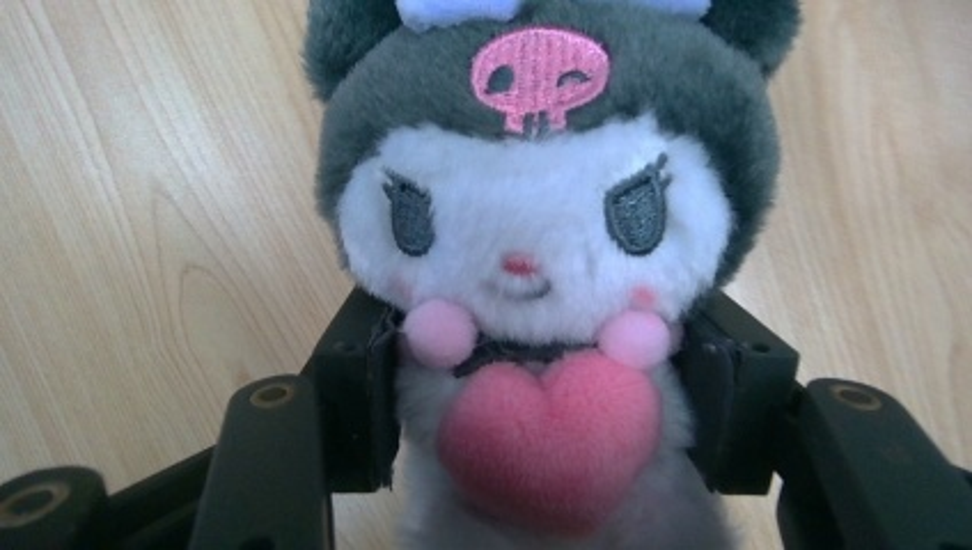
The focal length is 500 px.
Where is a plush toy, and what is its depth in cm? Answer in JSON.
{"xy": [551, 154], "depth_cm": 7.0}
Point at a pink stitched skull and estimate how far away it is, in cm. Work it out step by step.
Position in the image: (542, 67)
Edges: (500, 112), (579, 32)
Apparent size = sqrt((579 - 500)^2 + (112 - 32)^2) = 112 px
Actual size ≈ 1.5 cm
Depth = focal length * actual size / apparent size = 500 * 1.5 / 112 = 6.7 cm
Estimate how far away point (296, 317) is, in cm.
17.4
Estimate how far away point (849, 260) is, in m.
0.17
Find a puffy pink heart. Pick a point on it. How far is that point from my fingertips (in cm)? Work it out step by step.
Where the fingertips would meet: at (524, 312), depth ≈ 11.2 cm
Puffy pink heart: at (549, 436), depth ≈ 7.1 cm
Forward = object depth - fingertip depth = 7.1 - 11.2 = -4.1 cm
Right of the fingertips ≈ 0.0 cm
Down from the fingertips ≈ 1.5 cm
Straight-line distance = sqrt(forward^2 + right^2 + down^2) = sqrt((-4.1)^2 + 0.0^2 + 1.5^2) = 4.4 cm
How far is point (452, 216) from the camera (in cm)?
7.3
